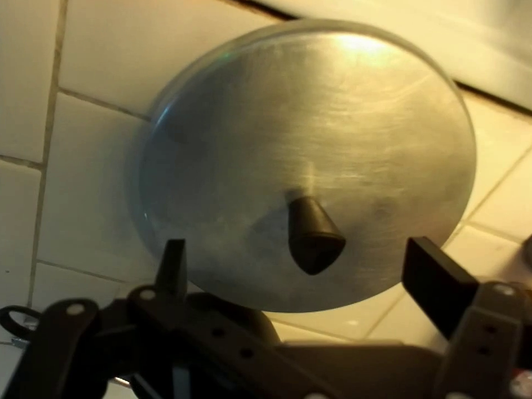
Operator: open gripper how much for the dark tapered knob at x=316, y=239 (cm)? Number only.
Robot: 2.0
Operator: Measure the metal lid at x=313, y=112 to the dark tapered knob at x=316, y=239, straight line. Give it in cm. Number only.
Robot: 5.0
